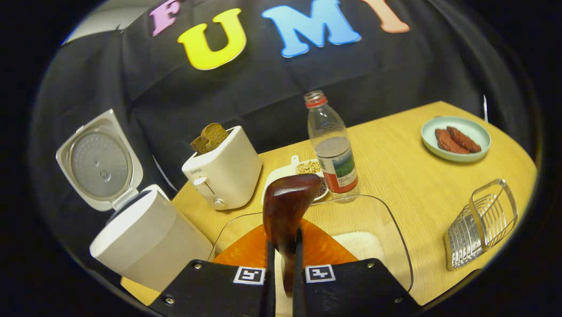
Operator: If I'm looking through this camera, how far away is the bench near 410,178?
Robot: Close to 28.7 cm.
Operator: If I'm looking through this camera, how far away is the wooden spoon near 287,206?
Robot: Close to 8.6 cm.
Operator: If I'm looking through this camera, how far away is point 379,145?
Robot: Close to 43.9 cm.
Operator: If I'm looking through this camera, how far away is point 380,108?
Robot: Close to 61.7 cm.
Operator: If I'm looking through this camera, how far away is point 194,145?
Robot: Close to 39.1 cm.
Operator: If I'm looking through this camera, how far away is point 266,139?
Robot: Close to 77.3 cm.
